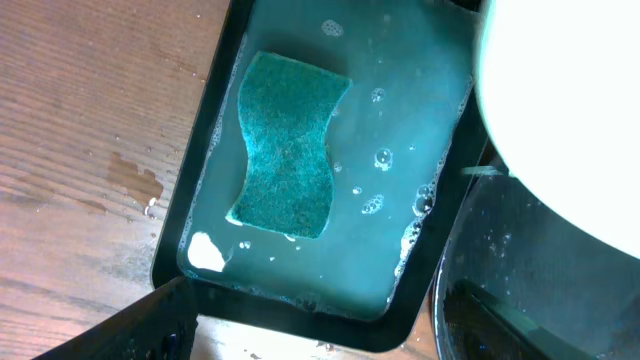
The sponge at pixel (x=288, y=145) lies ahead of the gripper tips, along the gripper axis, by 0.132 meters.
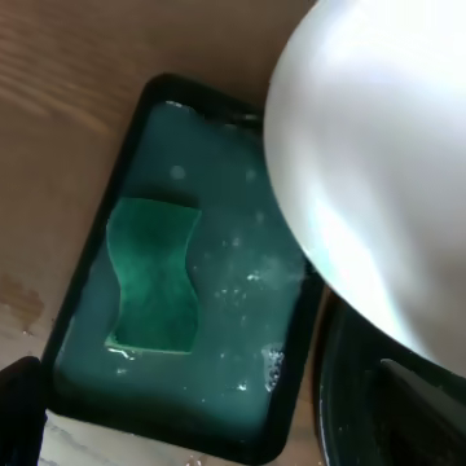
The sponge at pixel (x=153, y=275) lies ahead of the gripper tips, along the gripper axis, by 0.204 meters.
